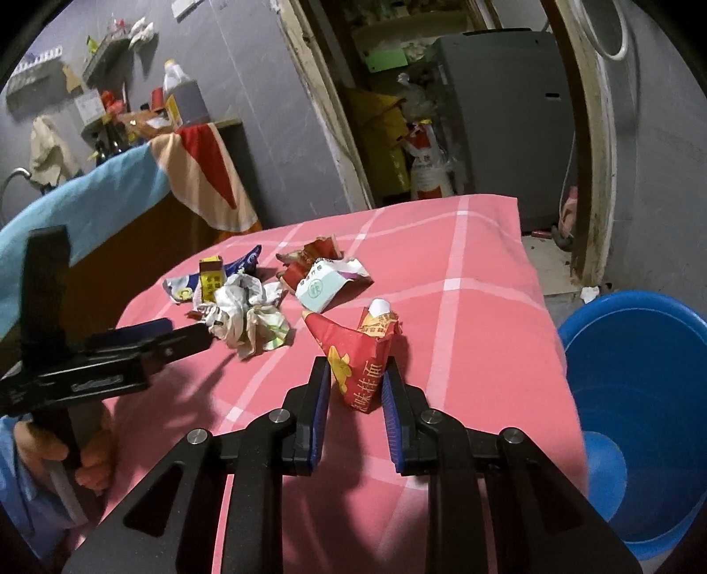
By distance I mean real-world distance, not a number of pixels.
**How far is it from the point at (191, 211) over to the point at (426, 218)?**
449 mm

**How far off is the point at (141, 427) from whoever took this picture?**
140 mm

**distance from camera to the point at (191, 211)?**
453 mm

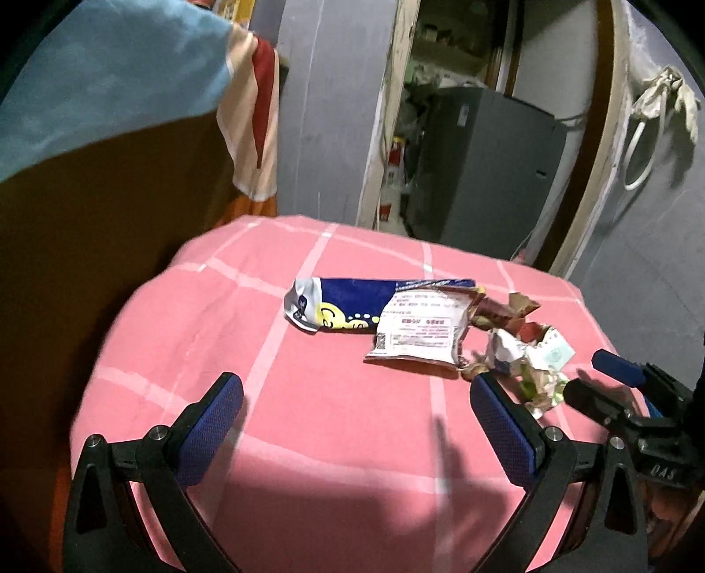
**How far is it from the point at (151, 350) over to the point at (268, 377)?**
68 mm

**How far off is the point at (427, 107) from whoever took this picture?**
1155 mm

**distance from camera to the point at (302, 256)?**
222 mm

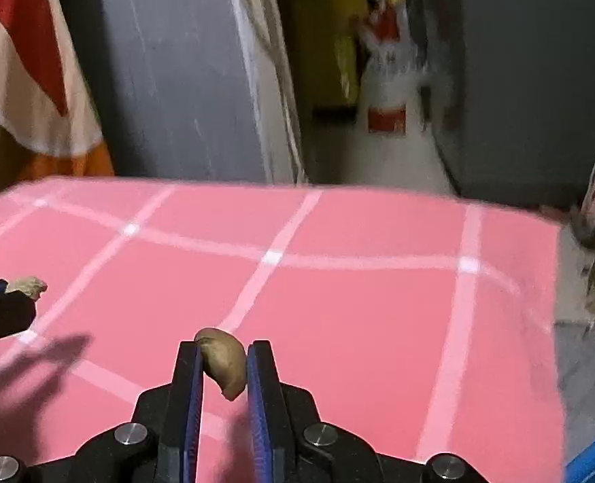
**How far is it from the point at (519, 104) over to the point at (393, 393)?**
941 mm

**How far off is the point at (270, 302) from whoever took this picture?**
204 mm

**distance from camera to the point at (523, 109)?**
854 mm

